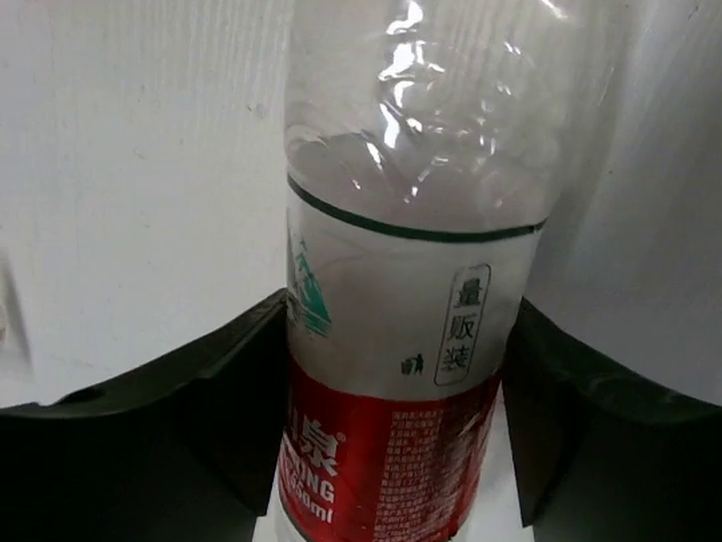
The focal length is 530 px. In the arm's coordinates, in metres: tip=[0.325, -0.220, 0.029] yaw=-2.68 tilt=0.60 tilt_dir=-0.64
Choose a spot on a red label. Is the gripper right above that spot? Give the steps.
Red label: pixel (378, 473)
Where the gripper would land: (398, 302)
Offset right in the picture ≈ 0.009 m (as if seen from straight overhead; perspective puts the point's pixel left of the landing spot)
Offset up in the picture ≈ -0.021 m
Picture right, in the arm's axes = (cos(yaw), sin(yaw)) = (cos(-2.68), sin(-2.68)) = (-0.895, -0.445)
Picture up, in the arm's axes = (-sin(yaw), cos(yaw)) = (0.445, -0.895)
Move = offset right * picture right + offset up * picture up = 0.009 * (-0.895, -0.445) + (-0.021) * (0.445, -0.895) = (-0.017, 0.015) m
Goal = tip + move = (0.325, -0.220) + (-0.017, 0.015) = (0.308, -0.205) m
Distance to move = sqrt((-0.017)^2 + 0.015^2) = 0.023 m
Lined up (within 0.02 m)? 0.023 >= 0.02, so no
